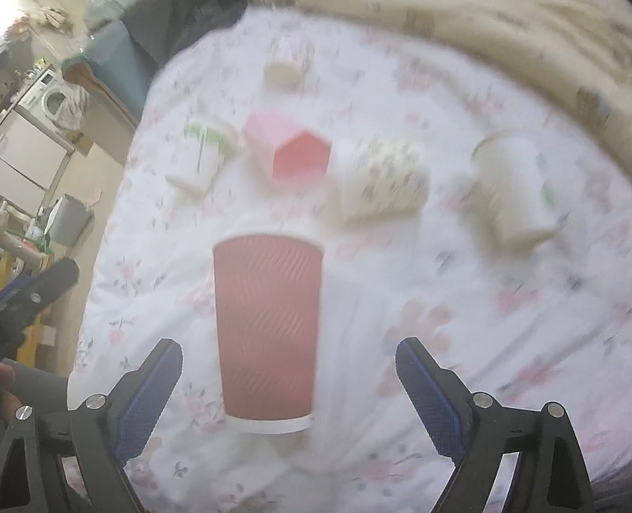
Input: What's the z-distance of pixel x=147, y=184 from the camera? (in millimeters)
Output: 344
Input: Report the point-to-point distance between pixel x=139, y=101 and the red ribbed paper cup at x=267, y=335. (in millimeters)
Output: 582
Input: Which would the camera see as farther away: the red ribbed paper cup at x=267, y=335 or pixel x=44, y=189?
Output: pixel x=44, y=189
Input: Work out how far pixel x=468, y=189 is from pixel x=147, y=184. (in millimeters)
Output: 392
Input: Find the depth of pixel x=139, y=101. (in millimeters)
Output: 461
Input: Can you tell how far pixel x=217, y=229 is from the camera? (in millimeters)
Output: 288
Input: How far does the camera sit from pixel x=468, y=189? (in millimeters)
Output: 243
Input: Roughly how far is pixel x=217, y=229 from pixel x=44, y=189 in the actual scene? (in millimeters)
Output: 2585
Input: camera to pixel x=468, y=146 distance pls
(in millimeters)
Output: 260
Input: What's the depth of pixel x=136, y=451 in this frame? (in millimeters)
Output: 60
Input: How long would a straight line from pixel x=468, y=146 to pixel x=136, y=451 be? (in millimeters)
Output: 343
